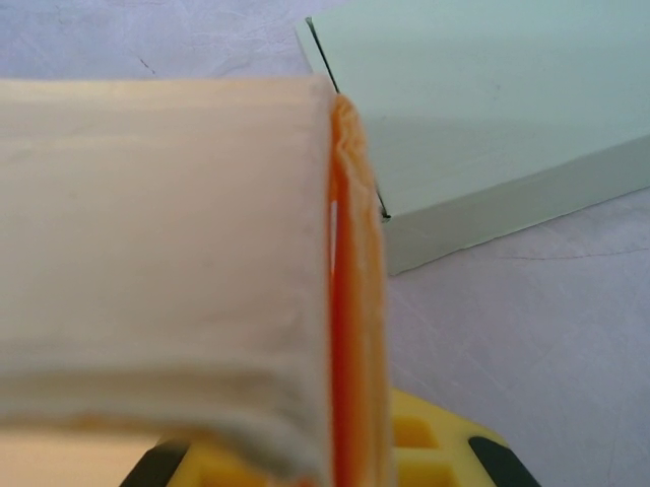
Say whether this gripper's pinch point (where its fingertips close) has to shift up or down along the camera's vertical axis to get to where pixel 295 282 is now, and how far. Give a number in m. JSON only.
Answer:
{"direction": "up", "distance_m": 0.025}

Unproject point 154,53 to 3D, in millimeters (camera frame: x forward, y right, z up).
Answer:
(241, -101, 117)

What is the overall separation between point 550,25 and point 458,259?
0.089 meters

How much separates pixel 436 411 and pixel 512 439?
0.266 ft

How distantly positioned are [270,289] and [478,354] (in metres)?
0.084

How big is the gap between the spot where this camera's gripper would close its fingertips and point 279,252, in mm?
40

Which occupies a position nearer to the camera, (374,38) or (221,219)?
(221,219)

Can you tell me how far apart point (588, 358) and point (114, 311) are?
15.3 cm

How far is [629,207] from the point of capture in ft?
0.494

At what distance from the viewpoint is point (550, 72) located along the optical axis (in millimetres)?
132

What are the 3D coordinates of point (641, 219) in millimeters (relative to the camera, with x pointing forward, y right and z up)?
(148, 120, 9)

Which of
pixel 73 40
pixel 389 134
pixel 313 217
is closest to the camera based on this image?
pixel 313 217

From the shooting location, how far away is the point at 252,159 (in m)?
0.135

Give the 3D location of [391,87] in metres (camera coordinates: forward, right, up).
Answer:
(0.143, 0.026, 0.057)

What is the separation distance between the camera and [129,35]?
0.829 ft

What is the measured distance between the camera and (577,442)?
127mm

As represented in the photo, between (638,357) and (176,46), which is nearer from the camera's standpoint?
(638,357)

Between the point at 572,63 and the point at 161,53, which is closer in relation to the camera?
the point at 572,63

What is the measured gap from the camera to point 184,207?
12.7cm

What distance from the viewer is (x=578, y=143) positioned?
0.121m

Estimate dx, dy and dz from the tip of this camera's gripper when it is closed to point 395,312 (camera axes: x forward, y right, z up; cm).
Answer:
(6.1, 2.8, 0.9)

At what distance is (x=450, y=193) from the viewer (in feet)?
0.404

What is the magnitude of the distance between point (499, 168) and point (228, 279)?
88 mm

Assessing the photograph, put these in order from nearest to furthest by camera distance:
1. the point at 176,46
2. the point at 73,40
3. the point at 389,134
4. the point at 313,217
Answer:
the point at 313,217
the point at 389,134
the point at 176,46
the point at 73,40

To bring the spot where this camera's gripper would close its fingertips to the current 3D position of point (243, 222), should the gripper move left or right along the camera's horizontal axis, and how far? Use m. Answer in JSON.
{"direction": "left", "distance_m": 0.025}

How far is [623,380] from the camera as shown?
131mm

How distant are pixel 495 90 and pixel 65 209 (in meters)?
0.152
